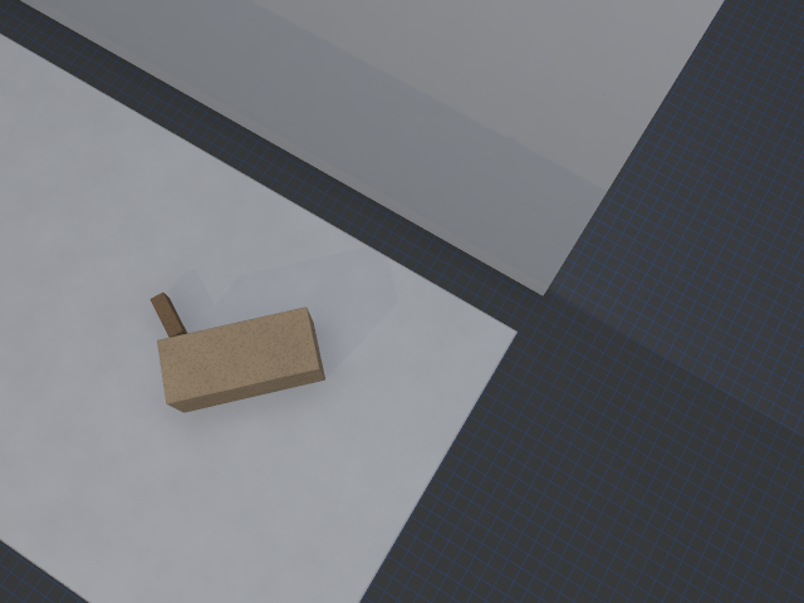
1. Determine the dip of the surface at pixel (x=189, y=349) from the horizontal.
about 0°
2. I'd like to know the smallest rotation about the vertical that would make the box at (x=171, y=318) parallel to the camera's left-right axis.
about 60°
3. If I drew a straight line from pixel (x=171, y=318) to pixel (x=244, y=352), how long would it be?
about 4.5 inches
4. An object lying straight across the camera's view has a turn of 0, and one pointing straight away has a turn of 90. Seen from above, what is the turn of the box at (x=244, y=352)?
about 13°
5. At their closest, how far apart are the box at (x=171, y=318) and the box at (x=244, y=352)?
about 0.5 inches
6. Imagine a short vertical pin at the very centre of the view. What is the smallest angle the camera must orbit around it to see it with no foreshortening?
about 74°
